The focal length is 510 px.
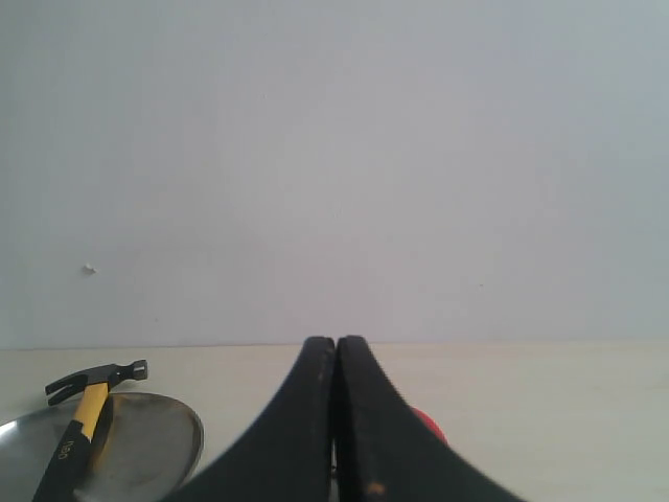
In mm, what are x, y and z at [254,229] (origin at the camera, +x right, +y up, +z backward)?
(-103, 2, -674)

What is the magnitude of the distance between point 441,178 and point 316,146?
15.8cm

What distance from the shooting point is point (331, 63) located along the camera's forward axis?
0.602 metres

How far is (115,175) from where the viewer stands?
0.674 metres

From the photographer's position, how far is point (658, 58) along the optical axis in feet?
1.861

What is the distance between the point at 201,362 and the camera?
0.688 metres

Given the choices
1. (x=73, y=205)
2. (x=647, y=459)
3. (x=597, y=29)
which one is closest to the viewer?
(x=647, y=459)

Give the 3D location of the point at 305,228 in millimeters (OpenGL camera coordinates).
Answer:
(-35, 3, -666)

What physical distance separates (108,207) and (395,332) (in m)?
0.419

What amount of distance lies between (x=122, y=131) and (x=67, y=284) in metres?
0.242

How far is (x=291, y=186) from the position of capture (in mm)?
652

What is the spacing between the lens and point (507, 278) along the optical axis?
658 mm

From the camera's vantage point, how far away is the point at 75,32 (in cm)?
62.4

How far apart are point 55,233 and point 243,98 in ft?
1.072

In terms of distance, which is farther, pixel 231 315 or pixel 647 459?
pixel 231 315

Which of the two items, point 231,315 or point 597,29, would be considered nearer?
point 597,29

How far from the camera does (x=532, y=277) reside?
65.4 centimetres
